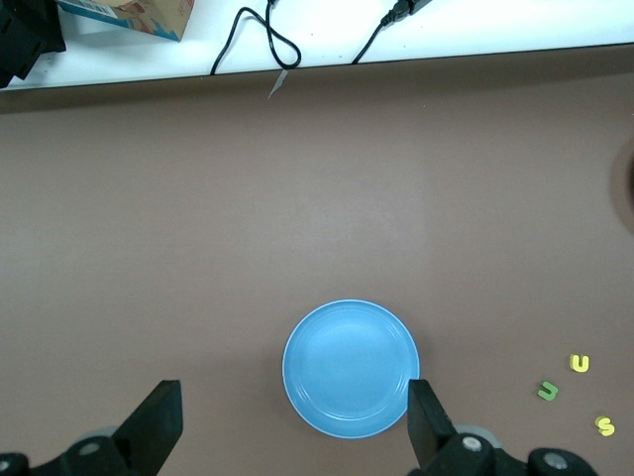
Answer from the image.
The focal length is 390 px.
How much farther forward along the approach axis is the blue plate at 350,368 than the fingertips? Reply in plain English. In the gripper's forward direction, the gap from the tips to the blue plate at 350,368 measures 395 mm.
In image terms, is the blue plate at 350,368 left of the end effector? No
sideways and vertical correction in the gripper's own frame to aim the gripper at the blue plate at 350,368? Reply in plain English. To line the gripper up with the blue plate at 350,368 in its own frame, it should move 54 mm right and 160 mm down.
